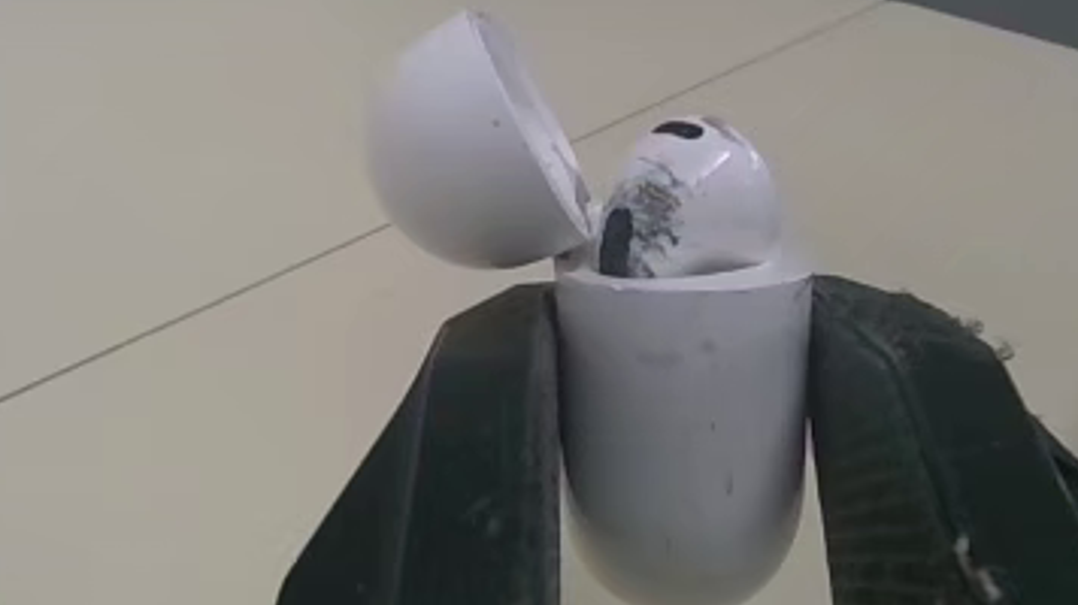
From the image, the width of the earbud seen at (x=691, y=207) is estimated at 0.013 metres.
In reality, the lid seen at (x=476, y=176) is 0.014 metres wide.
From where the picture was taken, the earbud seen at (x=691, y=207) is about 0.088 metres away.
